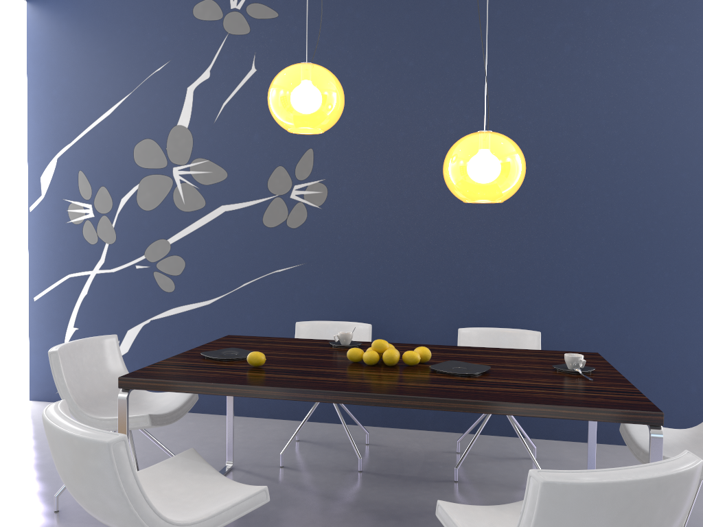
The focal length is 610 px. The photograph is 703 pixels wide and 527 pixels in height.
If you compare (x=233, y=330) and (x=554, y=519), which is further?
(x=233, y=330)

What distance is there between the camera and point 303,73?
269cm

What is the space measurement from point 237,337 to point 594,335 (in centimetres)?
236

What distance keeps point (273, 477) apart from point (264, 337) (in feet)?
2.59

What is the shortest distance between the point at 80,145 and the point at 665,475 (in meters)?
4.62

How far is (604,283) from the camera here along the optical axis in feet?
13.3

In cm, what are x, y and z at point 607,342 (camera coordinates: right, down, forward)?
(171, 53, 406)

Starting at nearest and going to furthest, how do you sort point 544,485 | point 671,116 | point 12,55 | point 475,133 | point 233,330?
point 544,485, point 475,133, point 671,116, point 233,330, point 12,55

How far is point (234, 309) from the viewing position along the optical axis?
15.0 feet

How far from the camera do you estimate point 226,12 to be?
177 inches

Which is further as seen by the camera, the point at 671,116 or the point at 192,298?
the point at 192,298

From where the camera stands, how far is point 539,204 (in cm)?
411

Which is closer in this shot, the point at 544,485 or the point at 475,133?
the point at 544,485

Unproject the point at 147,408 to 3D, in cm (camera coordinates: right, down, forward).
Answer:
(-106, 75, 316)

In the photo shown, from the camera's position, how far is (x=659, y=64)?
3932mm

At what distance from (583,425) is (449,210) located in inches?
67.6

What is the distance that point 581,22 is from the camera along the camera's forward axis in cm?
402

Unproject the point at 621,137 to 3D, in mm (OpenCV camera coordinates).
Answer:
(1773, -827, 3996)

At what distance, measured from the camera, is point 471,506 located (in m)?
1.98

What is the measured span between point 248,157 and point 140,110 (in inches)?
37.3

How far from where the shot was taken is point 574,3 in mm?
4020

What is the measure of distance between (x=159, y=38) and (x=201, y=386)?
3.24 m

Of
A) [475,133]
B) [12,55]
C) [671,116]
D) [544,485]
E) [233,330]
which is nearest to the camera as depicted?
[544,485]
